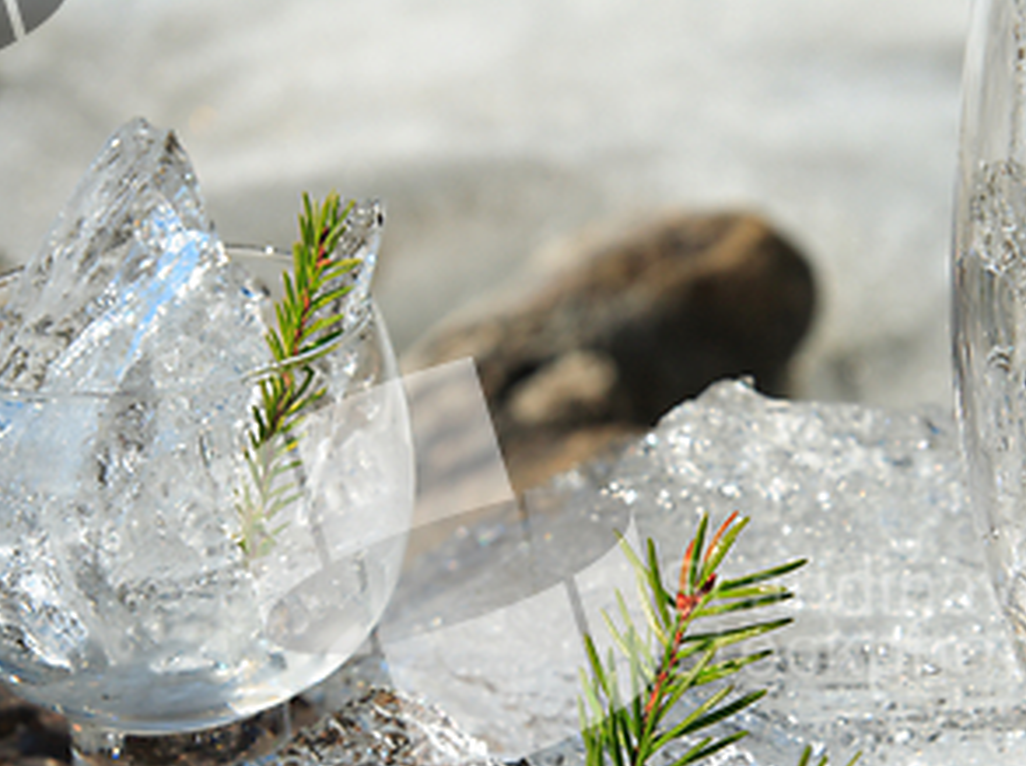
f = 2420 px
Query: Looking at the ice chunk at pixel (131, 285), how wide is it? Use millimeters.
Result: about 43mm
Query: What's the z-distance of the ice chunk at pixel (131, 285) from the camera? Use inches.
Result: about 16.4in
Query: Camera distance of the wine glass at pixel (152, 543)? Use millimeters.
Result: about 401mm
